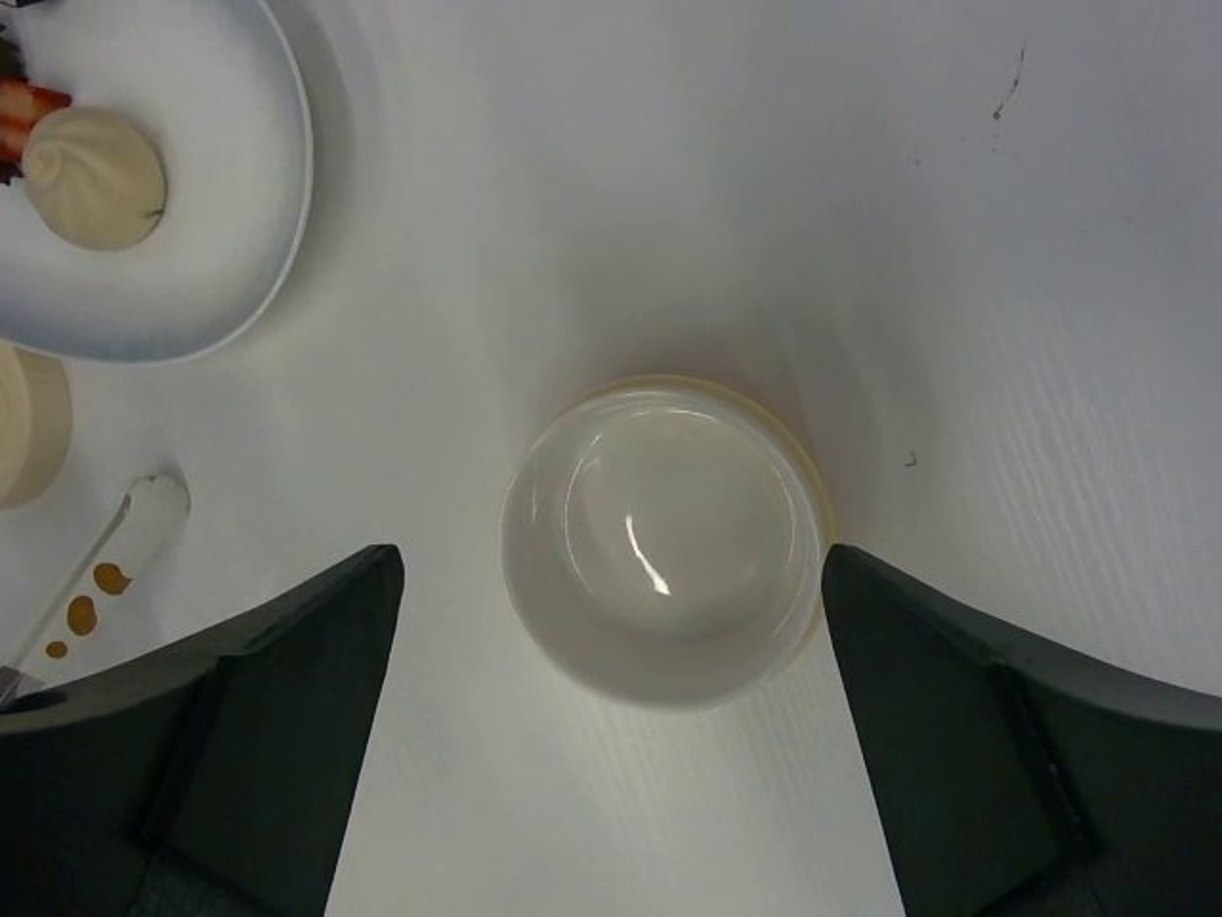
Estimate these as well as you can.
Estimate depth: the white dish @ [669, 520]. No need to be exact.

29 centimetres

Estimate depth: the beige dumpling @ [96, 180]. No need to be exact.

31 centimetres

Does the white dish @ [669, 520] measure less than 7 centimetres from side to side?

No

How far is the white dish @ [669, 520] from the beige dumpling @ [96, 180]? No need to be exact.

28 centimetres

